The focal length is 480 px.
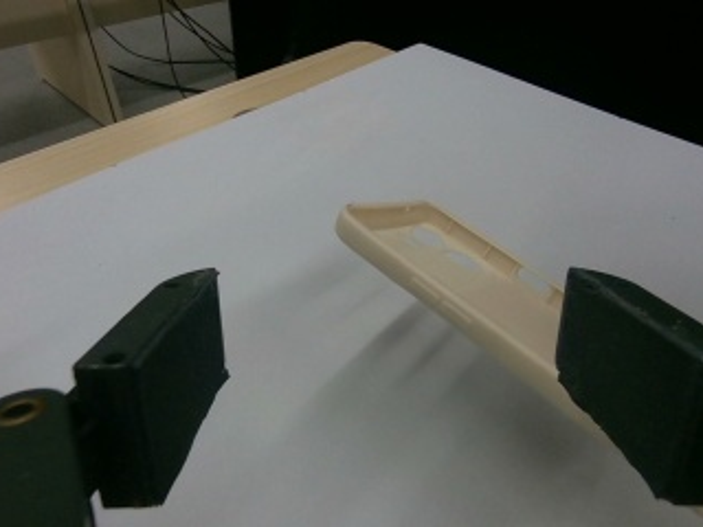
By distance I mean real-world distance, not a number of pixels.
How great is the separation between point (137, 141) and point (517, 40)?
86.8cm

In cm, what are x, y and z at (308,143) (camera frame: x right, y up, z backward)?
(-3.6, 10.2, -40.6)

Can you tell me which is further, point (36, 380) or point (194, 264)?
point (194, 264)

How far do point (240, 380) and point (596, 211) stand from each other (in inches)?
11.38

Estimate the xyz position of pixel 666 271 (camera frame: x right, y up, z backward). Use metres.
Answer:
(0.214, -0.005, -0.320)

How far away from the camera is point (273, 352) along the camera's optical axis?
255 millimetres

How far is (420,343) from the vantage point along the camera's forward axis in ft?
0.867

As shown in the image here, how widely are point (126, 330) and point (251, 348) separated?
18.5cm

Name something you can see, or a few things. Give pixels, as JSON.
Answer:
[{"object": "case", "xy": [460, 273]}]

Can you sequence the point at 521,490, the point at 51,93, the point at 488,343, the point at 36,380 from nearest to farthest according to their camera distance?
the point at 488,343 < the point at 521,490 < the point at 36,380 < the point at 51,93

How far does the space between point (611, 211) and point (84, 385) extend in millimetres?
384

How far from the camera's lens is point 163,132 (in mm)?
443

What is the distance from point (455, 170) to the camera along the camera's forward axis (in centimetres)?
39.1

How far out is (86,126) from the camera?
5.448 ft

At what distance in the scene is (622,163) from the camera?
0.411 meters

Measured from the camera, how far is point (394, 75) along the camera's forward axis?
510 mm

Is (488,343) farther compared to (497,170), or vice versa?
(497,170)

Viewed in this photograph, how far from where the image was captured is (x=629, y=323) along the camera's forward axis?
80mm
